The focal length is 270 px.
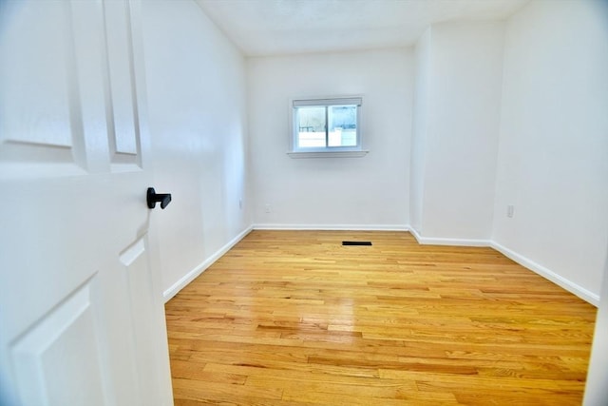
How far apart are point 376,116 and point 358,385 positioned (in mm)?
3237

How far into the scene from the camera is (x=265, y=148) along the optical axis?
3.86m

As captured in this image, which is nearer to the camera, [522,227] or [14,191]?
[14,191]

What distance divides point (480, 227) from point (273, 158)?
2.76 metres

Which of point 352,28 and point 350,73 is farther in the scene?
point 350,73

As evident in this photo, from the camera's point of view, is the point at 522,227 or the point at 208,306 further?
the point at 522,227

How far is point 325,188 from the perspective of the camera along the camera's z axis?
3848 mm

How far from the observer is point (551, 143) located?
2197 millimetres

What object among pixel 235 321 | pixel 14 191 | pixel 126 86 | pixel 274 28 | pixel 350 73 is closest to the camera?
pixel 14 191

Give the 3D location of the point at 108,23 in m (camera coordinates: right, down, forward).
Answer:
(-0.44, -0.41, 0.61)

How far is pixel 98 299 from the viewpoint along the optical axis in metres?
0.54

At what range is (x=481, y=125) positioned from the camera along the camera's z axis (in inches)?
114

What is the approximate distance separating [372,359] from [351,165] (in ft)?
9.11

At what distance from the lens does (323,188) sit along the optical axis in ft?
12.6

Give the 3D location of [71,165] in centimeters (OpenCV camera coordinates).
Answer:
(-41, -6, 47)

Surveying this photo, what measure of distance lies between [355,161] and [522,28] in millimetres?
2105

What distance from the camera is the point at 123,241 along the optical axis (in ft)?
2.05

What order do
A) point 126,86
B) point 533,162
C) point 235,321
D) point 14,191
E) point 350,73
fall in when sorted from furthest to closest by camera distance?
point 350,73 > point 533,162 > point 235,321 > point 126,86 > point 14,191

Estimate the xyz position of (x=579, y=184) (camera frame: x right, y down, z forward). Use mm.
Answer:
(2010, -131, 1941)

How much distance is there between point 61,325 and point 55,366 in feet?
0.19

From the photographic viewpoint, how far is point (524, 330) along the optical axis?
5.08 ft

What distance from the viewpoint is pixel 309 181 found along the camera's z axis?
3.86 meters

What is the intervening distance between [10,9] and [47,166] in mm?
212
